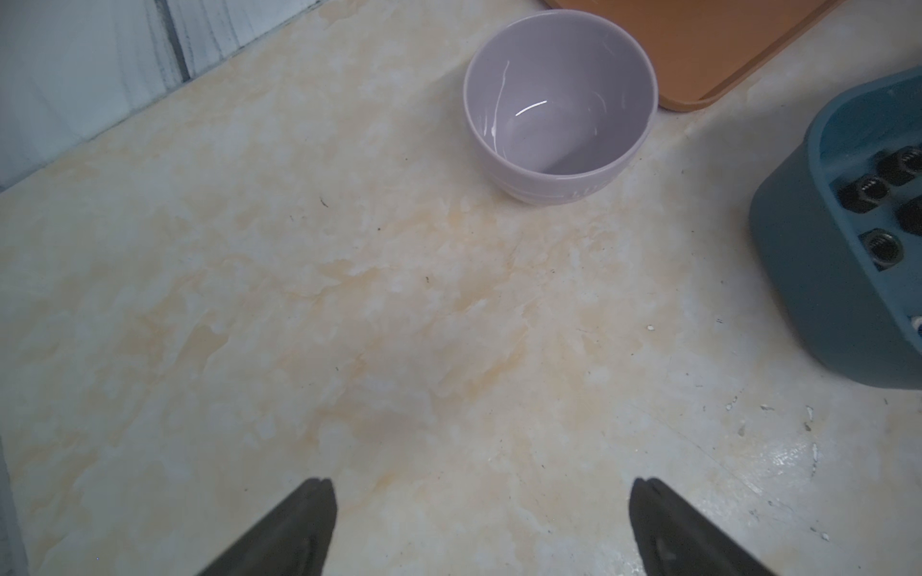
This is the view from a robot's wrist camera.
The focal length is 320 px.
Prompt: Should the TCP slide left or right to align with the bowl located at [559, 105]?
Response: Right.

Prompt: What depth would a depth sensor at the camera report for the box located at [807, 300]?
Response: Approx. 0.193 m.

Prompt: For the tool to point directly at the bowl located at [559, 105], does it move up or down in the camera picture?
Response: Up.

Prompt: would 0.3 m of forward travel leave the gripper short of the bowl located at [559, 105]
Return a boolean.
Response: False

